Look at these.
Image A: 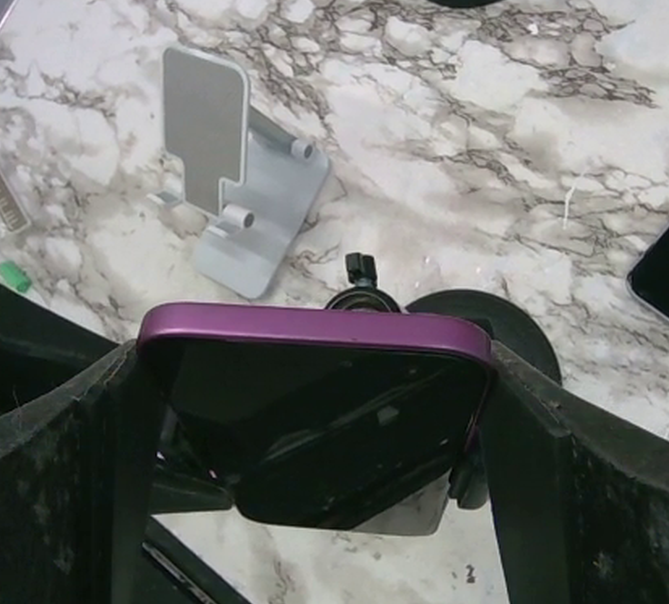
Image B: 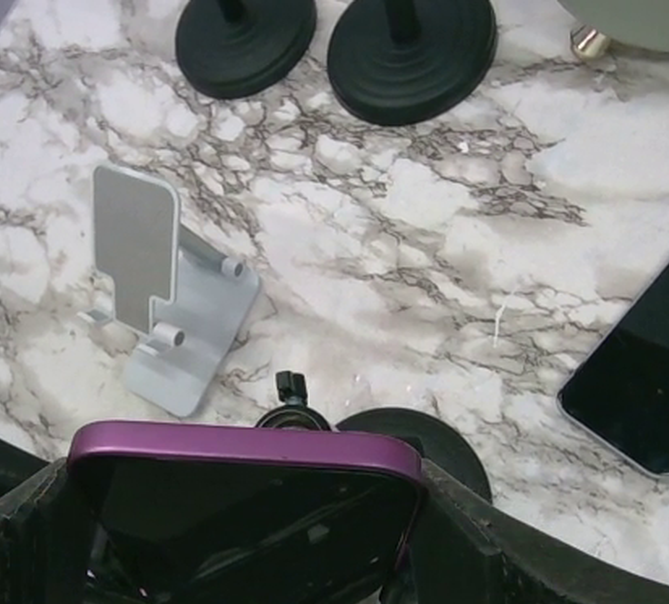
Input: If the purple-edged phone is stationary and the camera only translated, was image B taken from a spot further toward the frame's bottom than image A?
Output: no
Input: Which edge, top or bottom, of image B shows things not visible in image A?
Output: top
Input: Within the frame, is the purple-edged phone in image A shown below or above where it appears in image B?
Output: above
